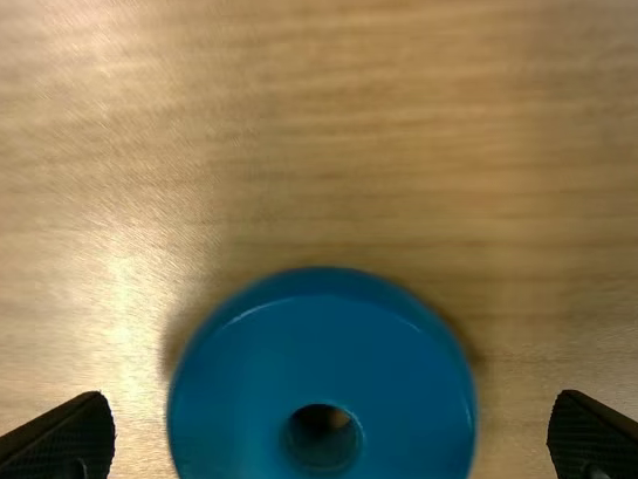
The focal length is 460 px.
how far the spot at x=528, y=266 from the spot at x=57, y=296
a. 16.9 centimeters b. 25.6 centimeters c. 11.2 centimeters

c

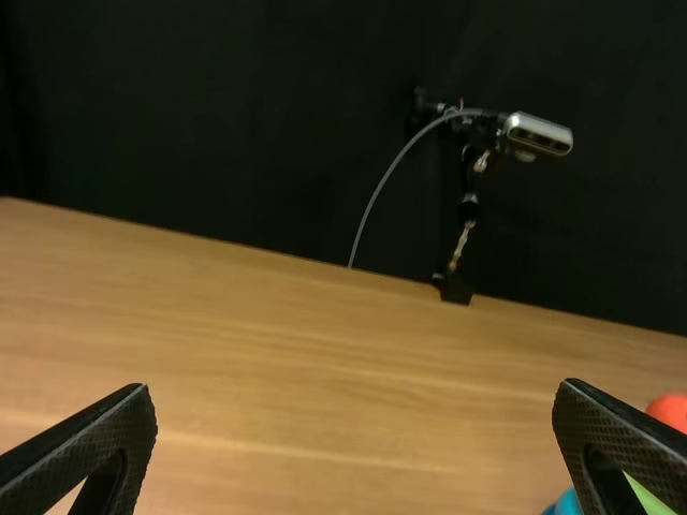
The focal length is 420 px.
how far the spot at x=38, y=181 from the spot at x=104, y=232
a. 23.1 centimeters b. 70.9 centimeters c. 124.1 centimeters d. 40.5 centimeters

a

